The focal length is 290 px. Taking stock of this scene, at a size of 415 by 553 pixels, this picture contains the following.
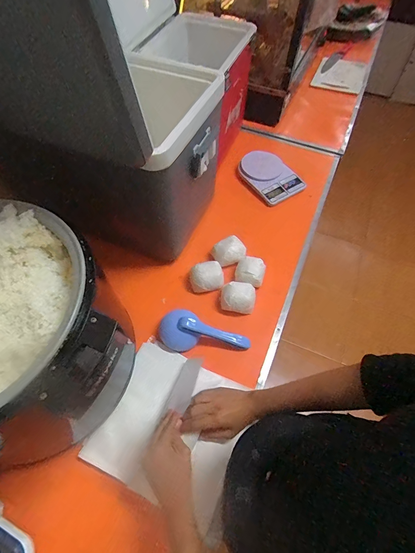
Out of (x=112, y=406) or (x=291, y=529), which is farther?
(x=112, y=406)

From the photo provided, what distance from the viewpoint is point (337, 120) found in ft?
3.951

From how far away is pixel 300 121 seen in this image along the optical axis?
1.136 m

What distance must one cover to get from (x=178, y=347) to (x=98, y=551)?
1.248 ft

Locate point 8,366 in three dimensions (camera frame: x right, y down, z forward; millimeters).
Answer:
(-275, 125, 405)

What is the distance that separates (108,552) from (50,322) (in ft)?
1.483

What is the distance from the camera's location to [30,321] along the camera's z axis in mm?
420

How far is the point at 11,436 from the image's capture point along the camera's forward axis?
0.524 metres

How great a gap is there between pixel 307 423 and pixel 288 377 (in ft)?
4.188

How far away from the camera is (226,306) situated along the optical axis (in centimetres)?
71.2

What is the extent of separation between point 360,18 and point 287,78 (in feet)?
2.315

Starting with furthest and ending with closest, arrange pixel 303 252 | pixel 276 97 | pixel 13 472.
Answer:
pixel 276 97, pixel 303 252, pixel 13 472

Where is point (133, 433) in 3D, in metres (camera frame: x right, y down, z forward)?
(-0.151, 0.320, 0.596)

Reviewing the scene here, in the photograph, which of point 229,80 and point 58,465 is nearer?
point 58,465

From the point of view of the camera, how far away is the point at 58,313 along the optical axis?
16.16 inches

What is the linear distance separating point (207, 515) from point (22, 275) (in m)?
0.539

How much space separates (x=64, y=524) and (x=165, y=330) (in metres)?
0.384

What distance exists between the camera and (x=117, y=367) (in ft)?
2.095

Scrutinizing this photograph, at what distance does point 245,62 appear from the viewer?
2.891ft

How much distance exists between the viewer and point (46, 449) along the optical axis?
1.792 ft

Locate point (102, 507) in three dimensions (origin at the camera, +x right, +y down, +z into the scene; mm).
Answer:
(-198, 434, 551)

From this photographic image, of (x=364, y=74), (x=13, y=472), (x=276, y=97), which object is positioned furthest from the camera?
(x=364, y=74)

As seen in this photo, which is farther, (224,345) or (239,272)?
(239,272)
